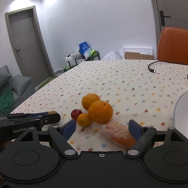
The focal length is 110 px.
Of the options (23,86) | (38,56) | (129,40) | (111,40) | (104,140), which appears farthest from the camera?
(38,56)

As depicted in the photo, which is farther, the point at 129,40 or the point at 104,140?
the point at 129,40

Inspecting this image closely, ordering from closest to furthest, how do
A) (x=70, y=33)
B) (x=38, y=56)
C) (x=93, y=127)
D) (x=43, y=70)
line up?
(x=93, y=127), (x=70, y=33), (x=38, y=56), (x=43, y=70)

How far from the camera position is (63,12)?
5.651ft

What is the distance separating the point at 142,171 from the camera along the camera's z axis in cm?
3.8

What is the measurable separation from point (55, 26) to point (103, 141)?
8.716 feet

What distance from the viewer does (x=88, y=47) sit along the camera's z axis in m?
1.846

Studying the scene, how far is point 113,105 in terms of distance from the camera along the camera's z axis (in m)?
0.227

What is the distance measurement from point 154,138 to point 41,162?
3.23 inches

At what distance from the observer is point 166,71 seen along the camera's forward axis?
0.962ft

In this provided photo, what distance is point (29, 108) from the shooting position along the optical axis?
293 mm

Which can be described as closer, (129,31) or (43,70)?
(129,31)

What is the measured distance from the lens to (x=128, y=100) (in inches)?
8.97

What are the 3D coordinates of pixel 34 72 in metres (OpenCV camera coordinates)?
(-1.521, -0.542, 2.399)

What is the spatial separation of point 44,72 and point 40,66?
0.200 metres

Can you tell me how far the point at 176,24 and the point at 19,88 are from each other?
236.5 cm

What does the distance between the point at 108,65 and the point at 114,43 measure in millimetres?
1408

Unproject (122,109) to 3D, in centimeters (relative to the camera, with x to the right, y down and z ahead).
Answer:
(5.6, 3.0, 21.1)

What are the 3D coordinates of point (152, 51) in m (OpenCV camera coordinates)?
(0.839, -0.630, 1.330)

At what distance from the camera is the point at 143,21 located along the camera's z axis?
115.6 cm

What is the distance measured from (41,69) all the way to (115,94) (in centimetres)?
280.1

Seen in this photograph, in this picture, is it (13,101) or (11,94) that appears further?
(11,94)

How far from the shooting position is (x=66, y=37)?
2073 millimetres
